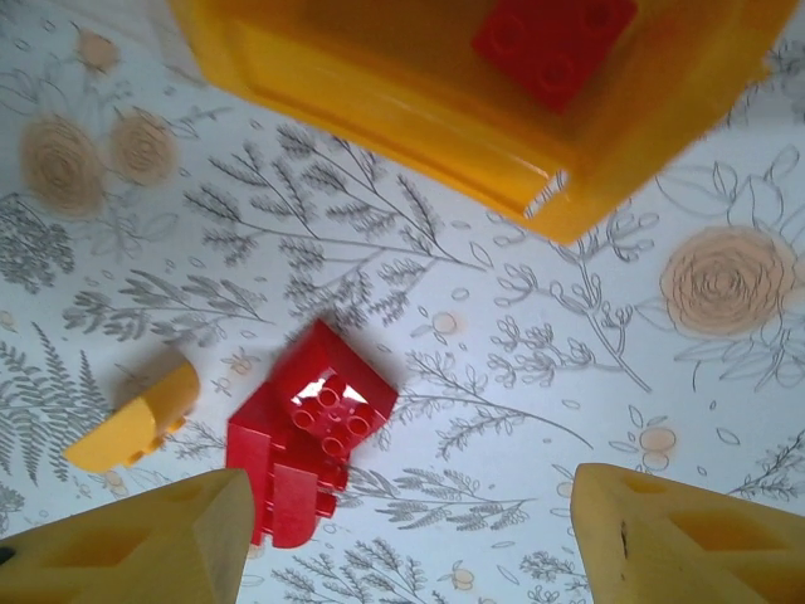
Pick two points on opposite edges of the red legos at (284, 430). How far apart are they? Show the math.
True size ≈ 5.9 cm
Edges: (247, 399), (346, 482)
Size in the image = √((346 - 247)² + (482 - 399)²) = 129 px
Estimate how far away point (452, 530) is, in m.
0.228
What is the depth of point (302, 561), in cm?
25.8
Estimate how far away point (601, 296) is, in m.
0.175
